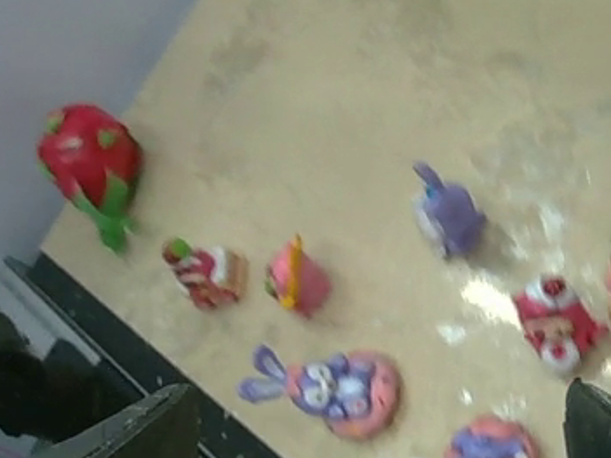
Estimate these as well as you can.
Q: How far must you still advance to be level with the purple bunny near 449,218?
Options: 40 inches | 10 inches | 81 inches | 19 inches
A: 10 inches
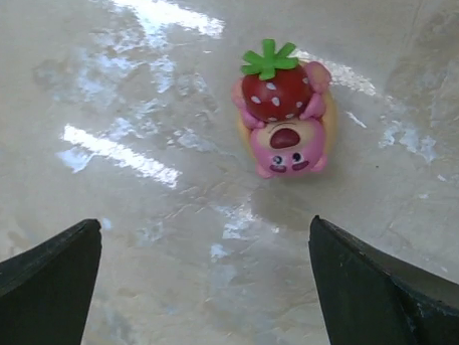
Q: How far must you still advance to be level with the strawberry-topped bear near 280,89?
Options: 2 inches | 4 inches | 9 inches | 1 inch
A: 2 inches
